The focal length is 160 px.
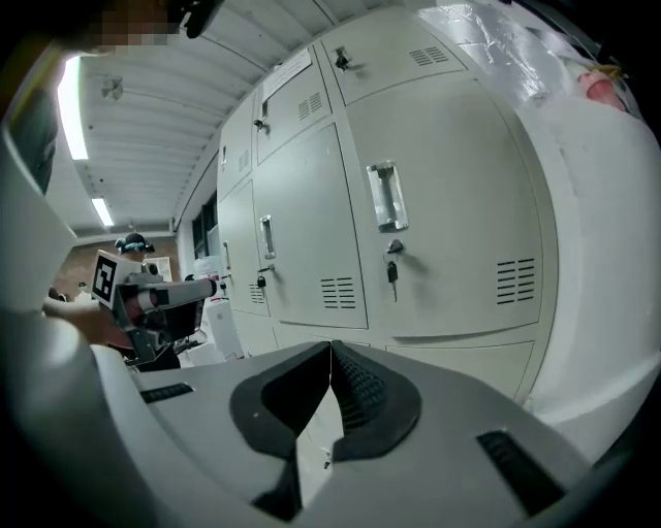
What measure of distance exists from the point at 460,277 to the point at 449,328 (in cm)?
7.5

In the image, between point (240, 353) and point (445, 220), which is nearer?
point (445, 220)

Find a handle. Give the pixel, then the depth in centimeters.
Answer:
(382, 197), 21.4 centimeters

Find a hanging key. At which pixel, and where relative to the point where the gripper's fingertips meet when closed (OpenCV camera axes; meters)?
(391, 271), offset (0.081, -0.044, 0.078)

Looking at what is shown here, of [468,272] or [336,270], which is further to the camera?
[336,270]

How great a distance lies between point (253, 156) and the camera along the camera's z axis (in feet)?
1.292

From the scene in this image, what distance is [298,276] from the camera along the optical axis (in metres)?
0.332

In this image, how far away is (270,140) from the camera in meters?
0.351

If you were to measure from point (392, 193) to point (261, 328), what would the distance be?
1.654 feet

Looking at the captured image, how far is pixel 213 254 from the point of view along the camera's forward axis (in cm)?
242.0

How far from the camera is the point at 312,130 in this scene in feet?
0.915

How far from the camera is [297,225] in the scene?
1.053 feet

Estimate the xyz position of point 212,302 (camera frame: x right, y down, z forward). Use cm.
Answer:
(-123.1, 39.3, 136.1)

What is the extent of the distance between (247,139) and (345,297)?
59.4 centimetres

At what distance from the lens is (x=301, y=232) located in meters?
0.319

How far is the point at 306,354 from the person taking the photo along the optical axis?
88mm

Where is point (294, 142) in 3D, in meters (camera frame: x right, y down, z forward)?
(-0.086, -0.285, 0.306)

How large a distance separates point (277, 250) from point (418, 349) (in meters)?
0.353

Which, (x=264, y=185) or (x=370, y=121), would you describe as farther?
(x=264, y=185)
